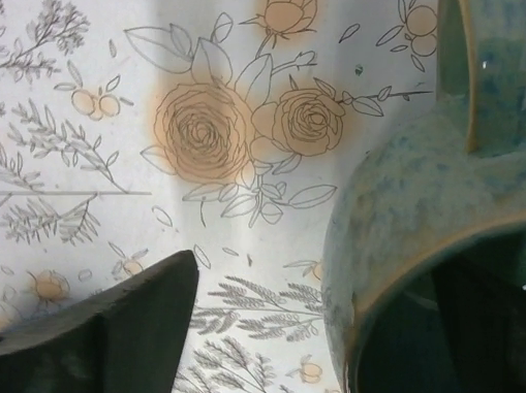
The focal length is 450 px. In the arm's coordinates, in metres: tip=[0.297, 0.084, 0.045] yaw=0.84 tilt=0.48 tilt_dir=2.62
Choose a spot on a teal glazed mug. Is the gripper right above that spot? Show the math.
Teal glazed mug: pixel (503, 184)
Where the gripper would land: (325, 214)
Error right in the picture ≈ 0.044 m
Error up in the picture ≈ 0.044 m
Picture right, in the arm's axes = (cos(yaw), sin(yaw)) = (cos(0.84), sin(0.84)) = (0.667, 0.745)
Picture up, in the arm's axes = (-sin(yaw), cos(yaw)) = (-0.745, 0.667)
Move = error right × picture right + error up × picture up = 0.044 × (0.667, 0.745) + 0.044 × (-0.745, 0.667) = (-0.003, 0.062) m
New position = tip + move = (0.297, 0.084) + (-0.003, 0.062) = (0.294, 0.146) m
Length of the move = √((-0.003)² + 0.062²) = 0.062 m
Lined up (within 0.02 m)? 0.062 ≥ 0.02, so no
